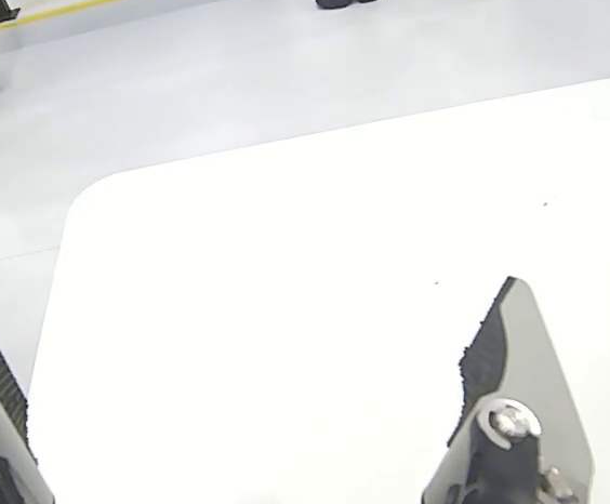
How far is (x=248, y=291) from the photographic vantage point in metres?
0.37

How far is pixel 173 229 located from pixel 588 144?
0.34 m

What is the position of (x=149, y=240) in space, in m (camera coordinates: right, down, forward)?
(-0.125, -0.009, 0.409)

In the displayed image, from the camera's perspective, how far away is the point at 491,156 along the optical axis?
448 mm

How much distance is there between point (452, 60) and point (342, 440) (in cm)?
176.7

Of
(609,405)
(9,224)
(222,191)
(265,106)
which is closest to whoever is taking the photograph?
(609,405)

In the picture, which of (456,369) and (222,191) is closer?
(456,369)

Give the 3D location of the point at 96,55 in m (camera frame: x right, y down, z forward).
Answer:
(-0.910, -0.869, 2.171)

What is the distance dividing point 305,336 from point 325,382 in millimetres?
35

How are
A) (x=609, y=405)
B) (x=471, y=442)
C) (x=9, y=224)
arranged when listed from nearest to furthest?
1. (x=471, y=442)
2. (x=609, y=405)
3. (x=9, y=224)

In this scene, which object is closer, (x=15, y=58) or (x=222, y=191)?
(x=222, y=191)

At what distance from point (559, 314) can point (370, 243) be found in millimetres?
128

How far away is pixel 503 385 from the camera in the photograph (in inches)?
4.02

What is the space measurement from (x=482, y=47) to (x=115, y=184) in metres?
1.72

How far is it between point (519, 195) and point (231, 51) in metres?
1.86

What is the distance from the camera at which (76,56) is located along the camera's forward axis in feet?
7.19

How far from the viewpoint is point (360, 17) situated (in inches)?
82.74

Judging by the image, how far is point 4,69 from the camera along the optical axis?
2196 mm

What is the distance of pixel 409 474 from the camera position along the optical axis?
0.28 meters

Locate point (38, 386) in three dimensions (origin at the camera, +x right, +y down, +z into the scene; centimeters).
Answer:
(-18.0, 9.2, 32.7)

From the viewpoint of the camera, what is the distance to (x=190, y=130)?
1724 millimetres

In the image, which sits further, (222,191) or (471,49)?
(471,49)

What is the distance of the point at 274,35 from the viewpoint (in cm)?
208.5
